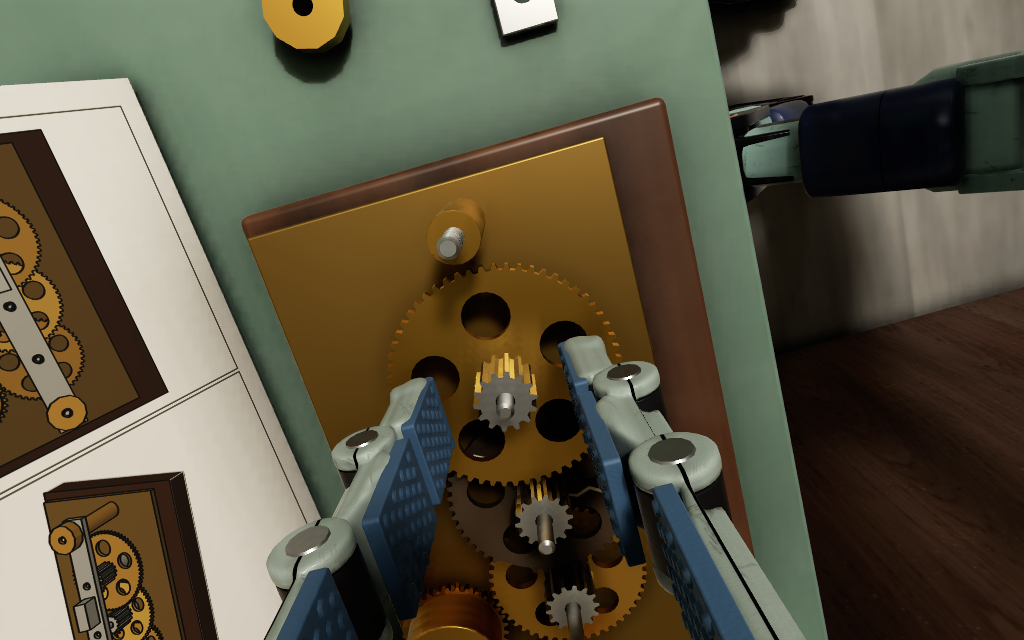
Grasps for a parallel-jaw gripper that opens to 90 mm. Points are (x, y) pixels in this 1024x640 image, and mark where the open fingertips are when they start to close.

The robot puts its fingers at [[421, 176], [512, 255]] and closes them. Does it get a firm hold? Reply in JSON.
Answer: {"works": true}

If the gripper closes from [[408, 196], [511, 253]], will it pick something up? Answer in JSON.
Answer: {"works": true}

